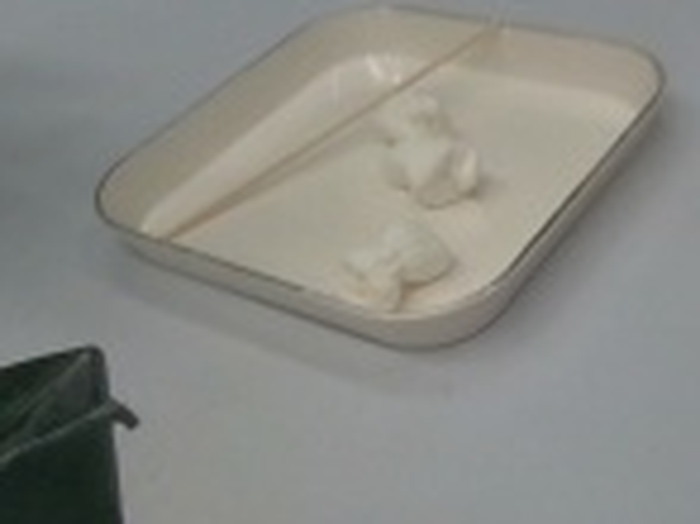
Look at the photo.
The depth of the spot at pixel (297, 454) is 26.3 cm.
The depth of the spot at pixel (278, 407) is 27.7 cm.
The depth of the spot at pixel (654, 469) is 23.2 cm.
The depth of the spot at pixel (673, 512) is 22.1 cm.
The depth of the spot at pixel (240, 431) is 27.4 cm.
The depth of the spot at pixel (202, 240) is 34.4 cm.
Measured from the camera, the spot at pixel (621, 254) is 29.5 cm away.
